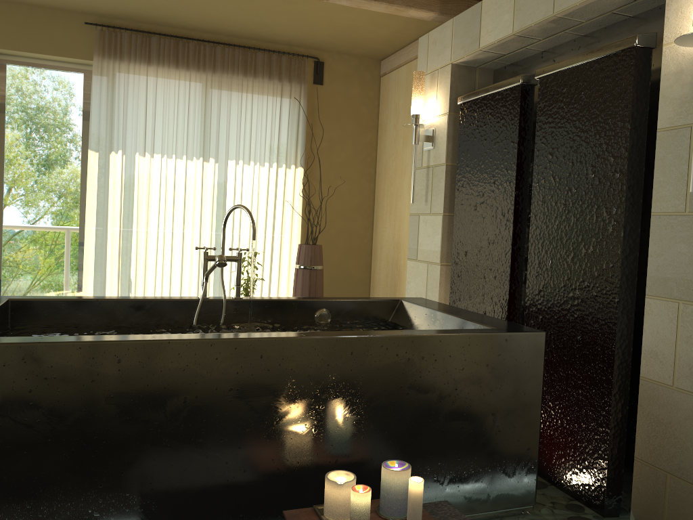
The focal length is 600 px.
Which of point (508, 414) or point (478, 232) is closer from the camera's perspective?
point (508, 414)

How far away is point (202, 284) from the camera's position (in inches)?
114

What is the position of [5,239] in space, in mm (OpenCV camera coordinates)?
(-2650, -89, 4666)

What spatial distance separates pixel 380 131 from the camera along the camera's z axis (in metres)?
5.47

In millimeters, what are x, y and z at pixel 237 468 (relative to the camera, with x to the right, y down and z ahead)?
(-358, 718, 1978)

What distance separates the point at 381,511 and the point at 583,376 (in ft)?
3.85

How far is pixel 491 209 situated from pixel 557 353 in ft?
2.89

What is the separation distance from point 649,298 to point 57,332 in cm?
232

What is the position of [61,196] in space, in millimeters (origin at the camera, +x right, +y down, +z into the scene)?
(-2275, -437, 4785)

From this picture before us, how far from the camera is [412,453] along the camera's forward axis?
2204 millimetres

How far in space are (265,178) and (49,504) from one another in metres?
3.65

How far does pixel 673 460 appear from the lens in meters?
2.12

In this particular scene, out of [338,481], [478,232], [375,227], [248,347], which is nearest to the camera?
[338,481]

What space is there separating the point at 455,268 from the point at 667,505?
5.65ft

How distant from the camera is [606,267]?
2463mm

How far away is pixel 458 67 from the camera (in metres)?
3.68

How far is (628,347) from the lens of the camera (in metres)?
2.42

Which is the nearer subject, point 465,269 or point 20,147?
point 465,269

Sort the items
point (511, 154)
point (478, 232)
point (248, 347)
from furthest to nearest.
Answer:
point (478, 232), point (511, 154), point (248, 347)

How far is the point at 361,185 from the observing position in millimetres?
5493

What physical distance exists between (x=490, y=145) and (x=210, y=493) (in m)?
2.26

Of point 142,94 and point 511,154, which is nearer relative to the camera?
point 511,154

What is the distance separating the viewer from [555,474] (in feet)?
8.90
